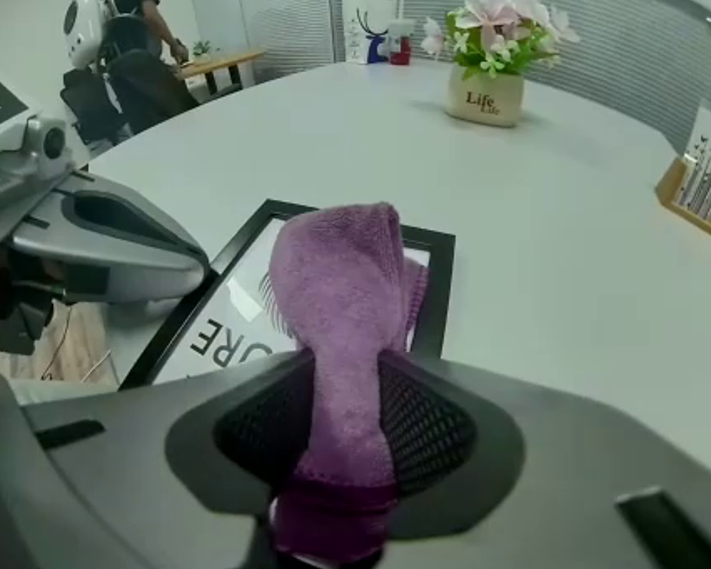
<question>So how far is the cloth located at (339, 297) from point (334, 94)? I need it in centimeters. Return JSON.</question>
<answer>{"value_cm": 47.0}</answer>
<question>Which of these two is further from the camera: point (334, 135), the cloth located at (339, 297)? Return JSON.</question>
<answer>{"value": "point (334, 135)"}</answer>
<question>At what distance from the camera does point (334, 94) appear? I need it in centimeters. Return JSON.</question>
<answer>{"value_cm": 40.0}</answer>
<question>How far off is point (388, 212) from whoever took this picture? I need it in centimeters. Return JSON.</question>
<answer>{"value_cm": 11.7}</answer>
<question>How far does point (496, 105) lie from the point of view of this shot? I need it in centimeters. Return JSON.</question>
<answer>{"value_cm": 27.1}</answer>
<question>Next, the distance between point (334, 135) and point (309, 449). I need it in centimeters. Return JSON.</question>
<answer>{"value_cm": 31.7}</answer>
